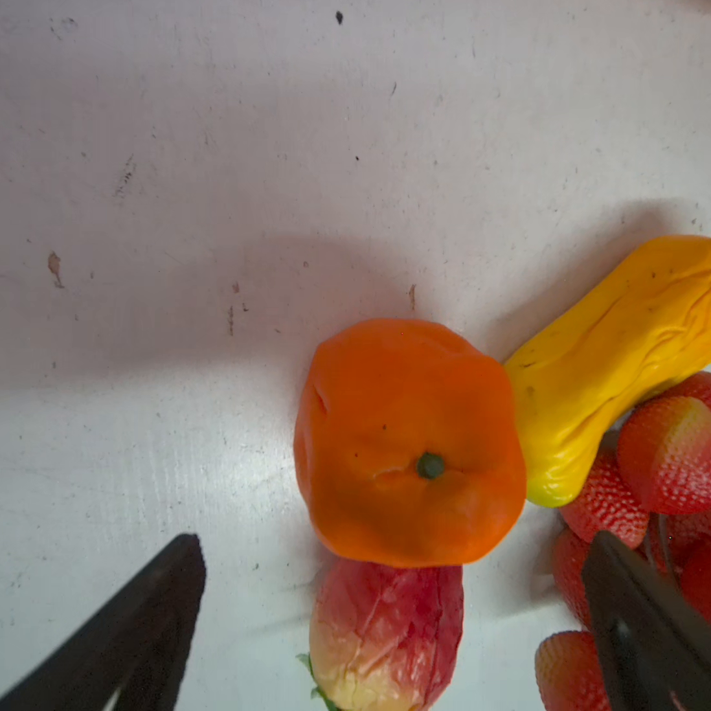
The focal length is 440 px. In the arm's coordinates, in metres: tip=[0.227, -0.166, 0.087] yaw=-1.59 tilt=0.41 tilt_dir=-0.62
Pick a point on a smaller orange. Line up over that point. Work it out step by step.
Smaller orange: at (410, 461)
Spot straight below the gripper: (368, 528)
Error right in the image ≈ 0.012 m
Error up in the image ≈ 0.015 m
Image right, in the arm's axes = (cos(yaw), sin(yaw)) = (cos(-1.59), sin(-1.59)) = (-0.019, -1.000)
Image up, in the arm's axes = (-sin(yaw), cos(yaw)) = (1.000, -0.019)
Move = error right × image right + error up × image up = 0.012 × (-0.019, -1.000) + 0.015 × (1.000, -0.019) = (0.015, -0.012) m
Goal = tip + move = (0.227, -0.166) + (0.015, -0.012) = (0.242, -0.178) m
Length of the move = √(0.015² + (-0.012)²) = 0.019 m
Lined up before the move (within 0.02 m)? 0.019 < 0.02, so yes
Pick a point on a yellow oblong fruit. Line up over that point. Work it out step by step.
Yellow oblong fruit: at (665, 315)
Spot straight below the gripper: (368, 528)
Error right in the image ≈ 0.113 m
Error up in the image ≈ 0.043 m
Image right, in the arm's axes = (cos(yaw), sin(yaw)) = (cos(-1.59), sin(-1.59)) = (-0.019, -1.000)
Image up, in the arm's axes = (-sin(yaw), cos(yaw)) = (1.000, -0.019)
Move = error right × image right + error up × image up = 0.113 × (-0.019, -1.000) + 0.043 × (1.000, -0.019) = (0.041, -0.114) m
Goal = tip + move = (0.227, -0.166) + (0.041, -0.114) = (0.268, -0.280) m
Length of the move = √(0.041² + (-0.114)²) = 0.121 m
Lined up before the move (within 0.02 m)? 0.121 ≥ 0.02, so no
